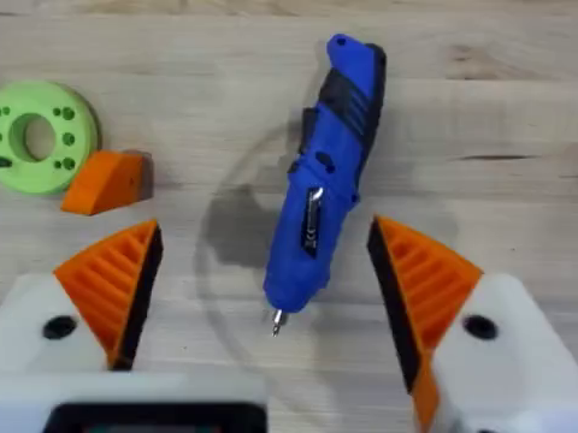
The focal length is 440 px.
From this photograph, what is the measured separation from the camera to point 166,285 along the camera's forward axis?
361 mm

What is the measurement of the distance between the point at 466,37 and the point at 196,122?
217mm

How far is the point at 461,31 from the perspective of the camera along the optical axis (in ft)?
1.12

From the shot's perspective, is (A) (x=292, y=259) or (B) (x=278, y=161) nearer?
(A) (x=292, y=259)

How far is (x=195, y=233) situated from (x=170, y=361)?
0.11 metres

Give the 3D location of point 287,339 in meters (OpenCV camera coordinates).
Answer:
(-0.002, 0.103, 0.368)

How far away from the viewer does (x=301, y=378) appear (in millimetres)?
373

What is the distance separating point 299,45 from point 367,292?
204 millimetres

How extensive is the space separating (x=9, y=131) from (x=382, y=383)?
0.36m

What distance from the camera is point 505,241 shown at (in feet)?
1.18

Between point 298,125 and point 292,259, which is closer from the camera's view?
point 292,259

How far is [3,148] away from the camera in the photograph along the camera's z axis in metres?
0.33

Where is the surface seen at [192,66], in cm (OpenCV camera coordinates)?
(-7.7, -11.8, 34.1)

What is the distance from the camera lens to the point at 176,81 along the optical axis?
34.2 centimetres

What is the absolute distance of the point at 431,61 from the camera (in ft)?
1.13

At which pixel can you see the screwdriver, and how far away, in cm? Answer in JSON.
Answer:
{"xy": [323, 181], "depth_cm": 31.2}

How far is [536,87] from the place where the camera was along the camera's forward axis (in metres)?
0.35
